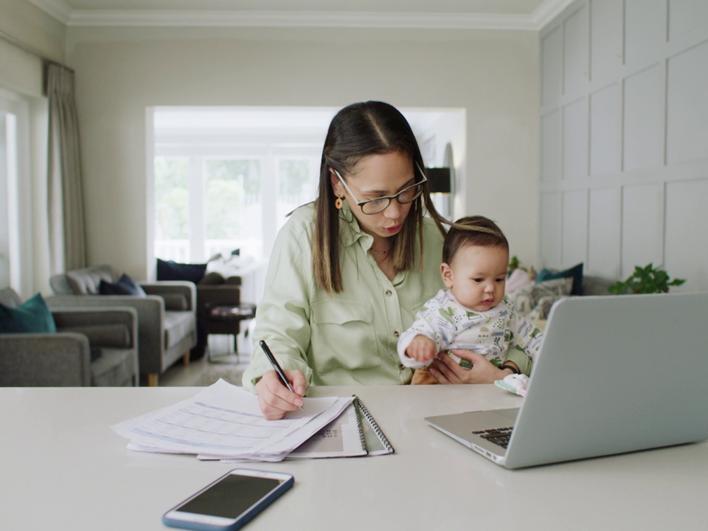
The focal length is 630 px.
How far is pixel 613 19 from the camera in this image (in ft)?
12.8

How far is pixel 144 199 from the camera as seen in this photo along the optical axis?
5.35 meters

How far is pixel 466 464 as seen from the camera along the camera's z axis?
0.84 metres

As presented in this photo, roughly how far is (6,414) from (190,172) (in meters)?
9.68

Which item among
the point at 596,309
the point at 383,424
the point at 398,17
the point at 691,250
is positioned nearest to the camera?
the point at 596,309

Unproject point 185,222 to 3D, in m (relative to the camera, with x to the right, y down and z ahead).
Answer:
(-2.78, -0.71, 10.52)

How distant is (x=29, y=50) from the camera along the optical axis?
179 inches

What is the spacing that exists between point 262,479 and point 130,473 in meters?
0.19

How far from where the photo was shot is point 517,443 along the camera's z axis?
776mm

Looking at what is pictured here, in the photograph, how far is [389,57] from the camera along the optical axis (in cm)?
528

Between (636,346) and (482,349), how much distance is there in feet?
2.56

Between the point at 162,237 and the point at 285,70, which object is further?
the point at 162,237

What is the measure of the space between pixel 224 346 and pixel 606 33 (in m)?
4.36

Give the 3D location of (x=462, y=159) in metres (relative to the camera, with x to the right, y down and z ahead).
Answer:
(0.95, -0.93, 5.51)

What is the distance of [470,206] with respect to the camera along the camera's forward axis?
213 inches

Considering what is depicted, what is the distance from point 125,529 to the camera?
2.23 feet

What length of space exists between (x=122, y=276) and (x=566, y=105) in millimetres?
3705

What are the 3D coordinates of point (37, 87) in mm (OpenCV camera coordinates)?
(-2334, -1314, 4733)

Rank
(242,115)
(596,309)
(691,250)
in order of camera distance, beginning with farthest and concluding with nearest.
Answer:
(242,115) → (691,250) → (596,309)

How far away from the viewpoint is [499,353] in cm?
156

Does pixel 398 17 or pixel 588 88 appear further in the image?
pixel 398 17

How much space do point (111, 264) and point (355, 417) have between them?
4819 mm

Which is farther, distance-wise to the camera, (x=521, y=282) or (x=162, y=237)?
(x=162, y=237)
